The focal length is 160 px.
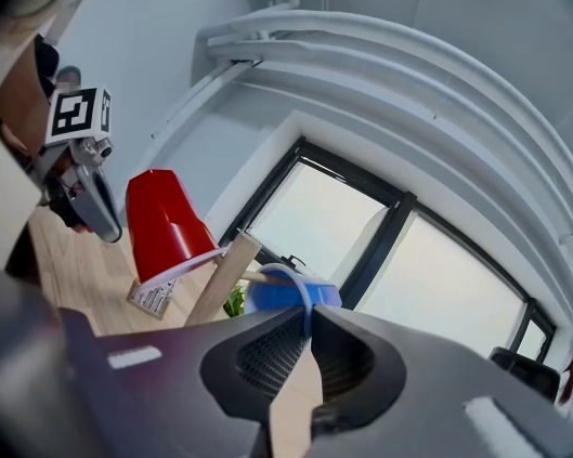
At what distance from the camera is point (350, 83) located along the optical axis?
0.702m

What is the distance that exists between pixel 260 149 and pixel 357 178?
0.676 meters

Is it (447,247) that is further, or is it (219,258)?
(447,247)

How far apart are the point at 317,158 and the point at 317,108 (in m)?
0.354

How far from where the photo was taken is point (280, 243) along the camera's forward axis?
1.154 meters

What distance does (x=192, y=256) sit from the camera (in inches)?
3.79

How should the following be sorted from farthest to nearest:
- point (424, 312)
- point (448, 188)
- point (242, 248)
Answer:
point (424, 312) > point (448, 188) > point (242, 248)

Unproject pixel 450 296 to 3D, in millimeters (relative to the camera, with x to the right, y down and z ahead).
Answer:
(1083, 472, 737)

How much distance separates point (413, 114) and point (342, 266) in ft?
3.348

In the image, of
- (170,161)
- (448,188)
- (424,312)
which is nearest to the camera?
(448,188)

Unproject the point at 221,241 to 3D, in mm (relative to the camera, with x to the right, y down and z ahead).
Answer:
(-462, 92, 1138)

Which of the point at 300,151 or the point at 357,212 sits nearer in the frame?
the point at 357,212

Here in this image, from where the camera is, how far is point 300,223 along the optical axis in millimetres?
1144

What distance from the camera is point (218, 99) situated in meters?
1.170

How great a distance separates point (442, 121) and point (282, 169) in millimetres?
1054

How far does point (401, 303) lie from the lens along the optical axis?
0.827m

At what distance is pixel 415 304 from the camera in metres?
0.799

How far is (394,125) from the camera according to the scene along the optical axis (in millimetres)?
753

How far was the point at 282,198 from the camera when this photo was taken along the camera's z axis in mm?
1220

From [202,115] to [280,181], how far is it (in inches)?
36.65

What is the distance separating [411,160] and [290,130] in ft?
2.644

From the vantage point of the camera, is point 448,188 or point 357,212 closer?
point 448,188

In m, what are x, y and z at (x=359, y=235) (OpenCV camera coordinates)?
(0.483, 0.045, 1.020)
